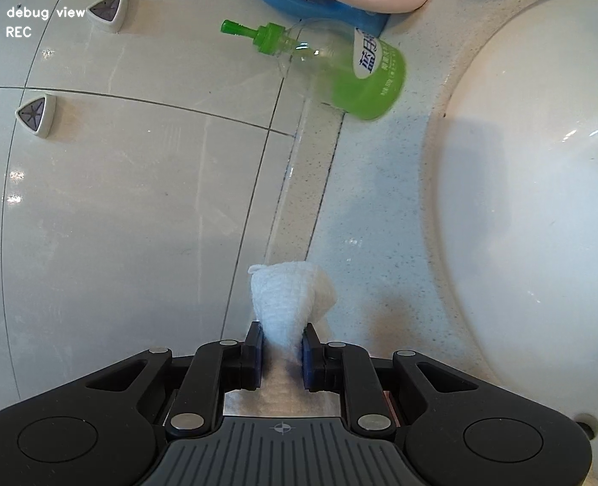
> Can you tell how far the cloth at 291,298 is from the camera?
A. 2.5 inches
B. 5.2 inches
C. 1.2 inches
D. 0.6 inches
B
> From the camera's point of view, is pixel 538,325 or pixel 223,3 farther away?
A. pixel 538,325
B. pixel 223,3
B
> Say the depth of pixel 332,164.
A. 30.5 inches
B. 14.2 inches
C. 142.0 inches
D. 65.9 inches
B
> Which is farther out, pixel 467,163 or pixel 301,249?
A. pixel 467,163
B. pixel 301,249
B
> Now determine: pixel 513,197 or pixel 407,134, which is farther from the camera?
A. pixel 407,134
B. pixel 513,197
A
